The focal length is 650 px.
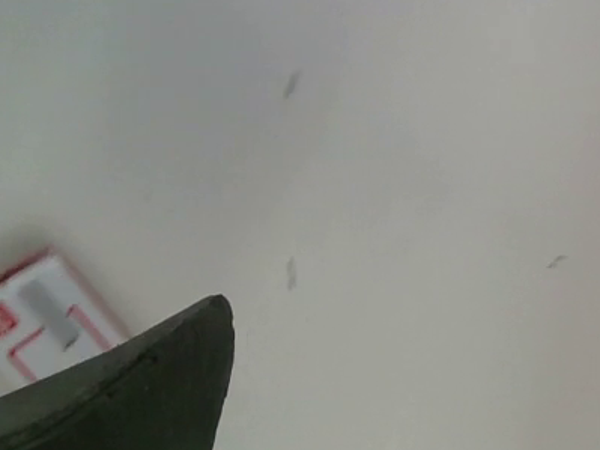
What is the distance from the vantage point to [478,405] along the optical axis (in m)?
0.304

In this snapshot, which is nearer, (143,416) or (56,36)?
(143,416)

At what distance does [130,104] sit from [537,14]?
0.221 metres

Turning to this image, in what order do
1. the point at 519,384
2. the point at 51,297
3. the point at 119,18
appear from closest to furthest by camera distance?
the point at 51,297 < the point at 119,18 < the point at 519,384

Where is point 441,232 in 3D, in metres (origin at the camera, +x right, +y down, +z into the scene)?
(0.069, 0.004, 0.312)

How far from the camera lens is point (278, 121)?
11.79 inches

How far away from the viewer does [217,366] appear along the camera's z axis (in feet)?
0.468

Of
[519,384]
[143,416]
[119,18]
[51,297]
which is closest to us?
[143,416]

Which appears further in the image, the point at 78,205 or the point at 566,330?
the point at 566,330

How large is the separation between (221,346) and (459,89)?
22.7cm

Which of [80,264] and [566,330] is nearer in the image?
[80,264]

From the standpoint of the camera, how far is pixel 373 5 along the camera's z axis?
32.1 cm

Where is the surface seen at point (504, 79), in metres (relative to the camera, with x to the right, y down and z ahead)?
(0.109, -0.079, 0.336)

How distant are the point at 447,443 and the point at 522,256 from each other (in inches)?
3.99

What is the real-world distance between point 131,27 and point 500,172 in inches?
7.23

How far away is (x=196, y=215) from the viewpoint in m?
0.284

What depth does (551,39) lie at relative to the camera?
1.143 feet

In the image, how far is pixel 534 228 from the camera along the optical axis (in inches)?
12.87

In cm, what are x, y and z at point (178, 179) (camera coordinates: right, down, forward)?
(-4.8, -1.9, 28.4)

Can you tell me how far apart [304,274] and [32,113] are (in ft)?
0.403

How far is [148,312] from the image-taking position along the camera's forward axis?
273 millimetres

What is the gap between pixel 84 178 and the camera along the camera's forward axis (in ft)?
0.904
